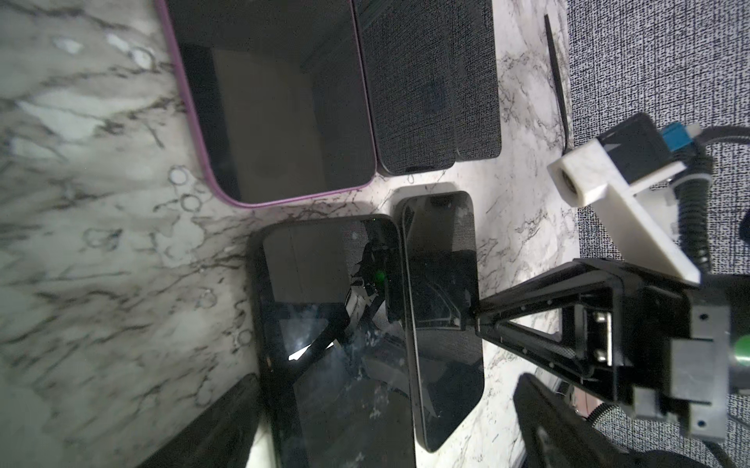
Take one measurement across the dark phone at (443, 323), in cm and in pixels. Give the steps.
Real span ≈ 14.3 cm
Endpoints: (435, 195), (450, 434)
Span in the image = √((450 − 435)² + (434 − 195)²) = 239 px
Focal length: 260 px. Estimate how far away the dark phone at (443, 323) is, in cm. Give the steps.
Distance from the camera = focal length × real span / span in the image = 260 × 14.3 / 239 = 15.6 cm
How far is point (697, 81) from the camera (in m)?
0.36
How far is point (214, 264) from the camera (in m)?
0.09
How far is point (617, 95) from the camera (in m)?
0.42
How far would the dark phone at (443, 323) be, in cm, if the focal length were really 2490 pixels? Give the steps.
Distance from the camera = focal length × real span / span in the image = 2490 × 14.3 / 239 = 149.0 cm
